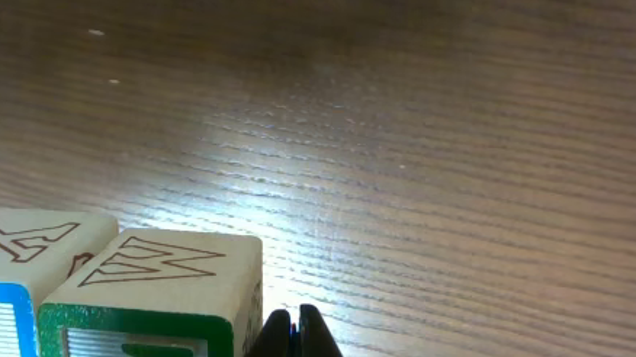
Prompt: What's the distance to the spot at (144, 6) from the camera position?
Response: about 15.6 cm

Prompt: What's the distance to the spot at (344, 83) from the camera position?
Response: about 16.1 cm

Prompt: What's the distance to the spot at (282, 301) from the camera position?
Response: about 17.9 cm

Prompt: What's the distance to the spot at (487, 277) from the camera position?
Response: about 17.6 cm

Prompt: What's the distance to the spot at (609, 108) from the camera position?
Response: about 16.2 cm

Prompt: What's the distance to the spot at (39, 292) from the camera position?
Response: about 7.9 cm

